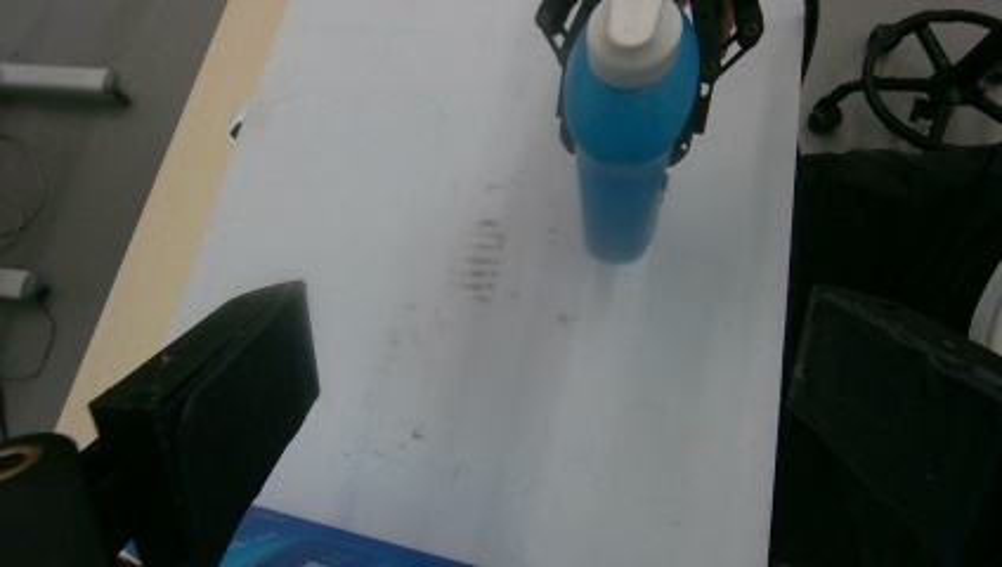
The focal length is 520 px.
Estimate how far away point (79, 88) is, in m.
1.382
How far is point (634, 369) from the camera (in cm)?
38.7
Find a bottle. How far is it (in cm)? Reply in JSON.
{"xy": [632, 81], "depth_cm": 18.4}
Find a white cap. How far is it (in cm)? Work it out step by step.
Pixel: (634, 27)
Edges: (587, 44), (679, 44)
Size in pixels = 679 - 587 = 92 px
Physical size ≈ 3.2 cm
Distance from the camera = focal length * physical size / size in pixels = 520 * 3.2 / 92 = 18.1 cm
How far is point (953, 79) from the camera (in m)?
0.960
